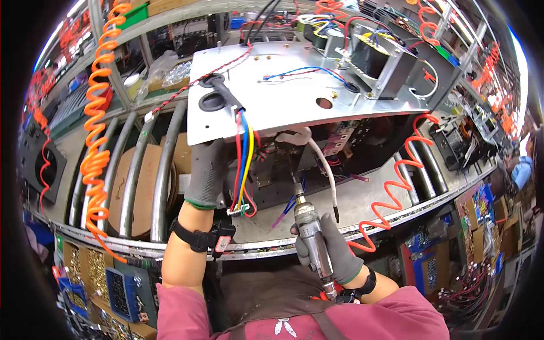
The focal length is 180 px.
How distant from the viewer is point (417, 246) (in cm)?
81.1

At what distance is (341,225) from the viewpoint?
0.43 metres

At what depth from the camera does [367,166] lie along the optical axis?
512mm

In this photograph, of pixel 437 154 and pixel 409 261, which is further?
pixel 409 261

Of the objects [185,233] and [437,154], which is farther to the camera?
[437,154]

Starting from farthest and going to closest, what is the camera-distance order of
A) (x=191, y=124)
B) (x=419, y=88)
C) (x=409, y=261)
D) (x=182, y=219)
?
(x=409, y=261)
(x=419, y=88)
(x=182, y=219)
(x=191, y=124)

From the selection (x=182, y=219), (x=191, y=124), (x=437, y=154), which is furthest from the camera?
(x=437, y=154)

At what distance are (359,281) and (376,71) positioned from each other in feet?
1.22

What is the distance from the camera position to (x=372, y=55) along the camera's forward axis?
20.4cm

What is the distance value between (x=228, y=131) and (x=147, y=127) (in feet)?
2.10

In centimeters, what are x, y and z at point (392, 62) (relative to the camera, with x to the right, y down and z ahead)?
(16.3, -15.8, 18.3)

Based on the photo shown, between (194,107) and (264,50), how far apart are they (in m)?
0.22

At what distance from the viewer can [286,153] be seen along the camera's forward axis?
14.05 inches

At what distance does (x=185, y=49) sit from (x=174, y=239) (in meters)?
1.20

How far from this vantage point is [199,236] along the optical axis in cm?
23.0

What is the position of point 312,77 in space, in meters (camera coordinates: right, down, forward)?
(0.051, -0.153, 0.257)

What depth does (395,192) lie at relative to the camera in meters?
0.52

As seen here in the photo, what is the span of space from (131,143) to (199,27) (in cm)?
83.9

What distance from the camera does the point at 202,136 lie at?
16.8 centimetres

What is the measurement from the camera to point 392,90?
22.8 centimetres

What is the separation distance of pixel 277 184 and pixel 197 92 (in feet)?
1.05

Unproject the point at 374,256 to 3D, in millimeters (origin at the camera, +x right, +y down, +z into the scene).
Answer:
(751, 701, 1142)
